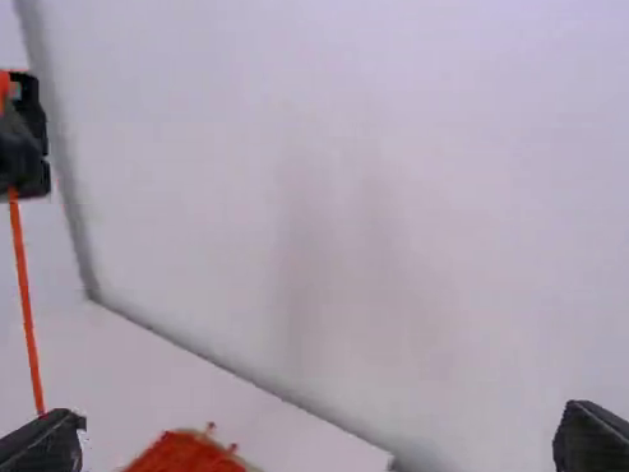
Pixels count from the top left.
Question: How far from the camera would you say pixel column 389, row 180 is?
Answer: approximately 56.6 centimeters

Question: Give me the direct distance from pixel column 151, row 466 to pixel column 364, row 121.
Answer: approximately 51.0 centimeters

Question: Less than 100 centimeters between the lens and pixel column 579, row 370?
Answer: yep

Question: Depth reading at pixel column 364, row 121?
Answer: approximately 55.9 centimeters

Question: how far away is pixel column 488, row 193 from the camera in this shot
Answer: approximately 50.9 centimeters

